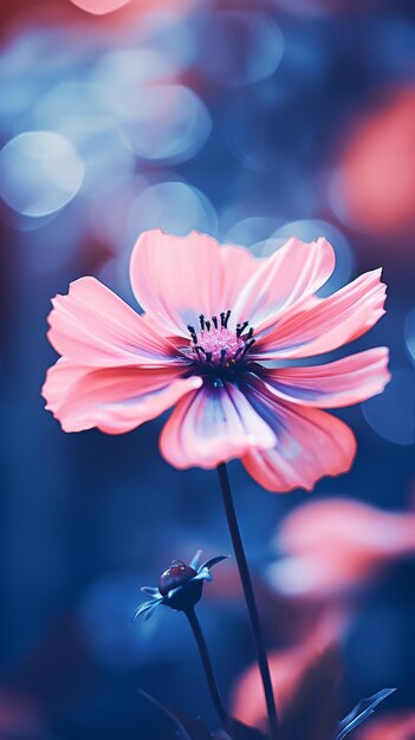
What's the as-the-crow-flies distance from the flower petal at x=111, y=395 to the flower head at x=220, y=356?
=> Between the flower petal at x=111, y=395 and the flower head at x=220, y=356, the distance is 3.8 cm.
Guess the length of the flower head at x=220, y=356.
=> A ruler laid along the flower head at x=220, y=356 would read about 7.5 cm.
real length of the flower petal at x=111, y=395?
=> A ruler laid along the flower petal at x=111, y=395 would read about 3.2 cm.
